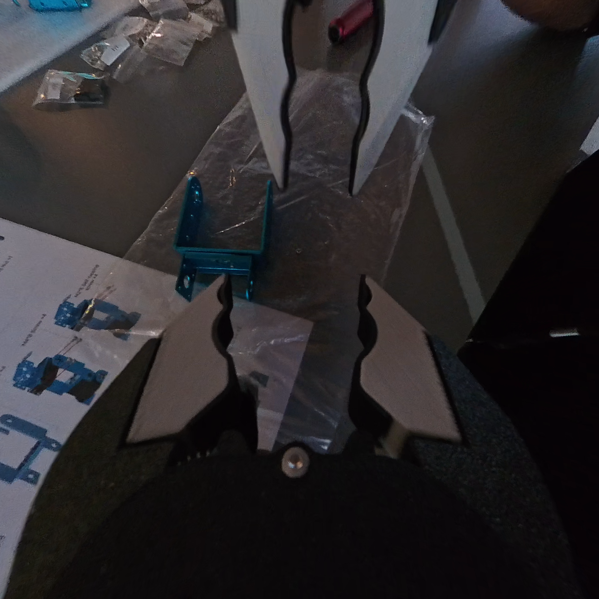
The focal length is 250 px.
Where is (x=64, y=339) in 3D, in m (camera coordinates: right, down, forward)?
(-0.150, 0.026, 0.160)

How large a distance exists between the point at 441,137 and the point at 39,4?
1.363 feet

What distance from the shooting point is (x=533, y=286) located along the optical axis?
0.178 m

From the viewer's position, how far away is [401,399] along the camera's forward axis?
0.068 metres

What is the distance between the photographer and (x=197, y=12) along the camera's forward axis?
10.63 inches

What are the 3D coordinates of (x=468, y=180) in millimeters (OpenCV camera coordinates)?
(143, -101, 212)

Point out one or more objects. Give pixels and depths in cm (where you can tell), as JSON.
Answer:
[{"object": "white instruction sheet", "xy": [48, 324], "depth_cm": 16.3}, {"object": "red cylinder", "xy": [347, 19], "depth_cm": 25.2}, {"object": "blue metal U-shaped bracket", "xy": [220, 256], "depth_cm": 15.7}, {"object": "clear plastic bag", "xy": [324, 226]}]

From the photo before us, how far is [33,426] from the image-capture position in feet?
0.472

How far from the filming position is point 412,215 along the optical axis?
0.199 meters

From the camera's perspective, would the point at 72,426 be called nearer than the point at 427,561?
No

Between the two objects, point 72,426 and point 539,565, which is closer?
point 539,565

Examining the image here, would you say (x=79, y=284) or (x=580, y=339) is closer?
(x=580, y=339)

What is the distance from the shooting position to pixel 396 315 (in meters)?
0.101

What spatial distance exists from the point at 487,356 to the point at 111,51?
0.409 meters

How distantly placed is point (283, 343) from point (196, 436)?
4.05 inches

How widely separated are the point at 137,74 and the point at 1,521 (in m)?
0.346

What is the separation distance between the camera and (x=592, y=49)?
0.273 meters

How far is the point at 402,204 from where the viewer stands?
0.202m
